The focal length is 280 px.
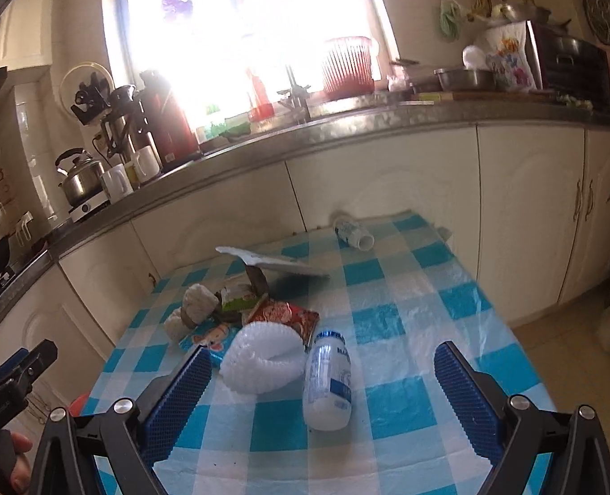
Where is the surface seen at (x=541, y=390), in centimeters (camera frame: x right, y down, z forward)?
(20.6, 12.2, 14.9)

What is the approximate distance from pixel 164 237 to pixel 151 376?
36.8 cm

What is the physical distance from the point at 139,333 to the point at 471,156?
734 millimetres

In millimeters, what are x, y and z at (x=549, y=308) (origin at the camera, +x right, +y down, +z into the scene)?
(880, 202, 684)

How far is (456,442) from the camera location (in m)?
0.15

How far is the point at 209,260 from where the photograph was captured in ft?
1.98

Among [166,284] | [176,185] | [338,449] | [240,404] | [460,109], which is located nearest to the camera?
[338,449]

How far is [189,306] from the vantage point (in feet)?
1.17

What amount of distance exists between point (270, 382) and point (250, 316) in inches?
4.59

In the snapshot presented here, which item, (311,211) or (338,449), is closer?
(338,449)

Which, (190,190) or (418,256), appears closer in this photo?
(418,256)

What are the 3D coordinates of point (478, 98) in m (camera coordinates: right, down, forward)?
(0.353, -0.326, 0.434)

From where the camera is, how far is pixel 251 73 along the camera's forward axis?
3.026 feet

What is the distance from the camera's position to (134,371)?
12.92 inches

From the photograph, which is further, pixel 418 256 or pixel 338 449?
pixel 418 256

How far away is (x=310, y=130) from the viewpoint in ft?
1.52

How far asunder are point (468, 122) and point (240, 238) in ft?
1.78

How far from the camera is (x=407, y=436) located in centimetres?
17.2

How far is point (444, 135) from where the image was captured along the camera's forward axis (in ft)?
1.54

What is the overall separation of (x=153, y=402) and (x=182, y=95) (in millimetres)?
1054

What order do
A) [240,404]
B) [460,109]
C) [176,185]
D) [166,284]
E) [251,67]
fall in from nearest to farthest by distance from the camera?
1. [240,404]
2. [460,109]
3. [176,185]
4. [166,284]
5. [251,67]

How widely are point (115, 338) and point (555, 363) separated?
153.3 centimetres

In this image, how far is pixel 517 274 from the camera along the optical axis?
0.62 meters
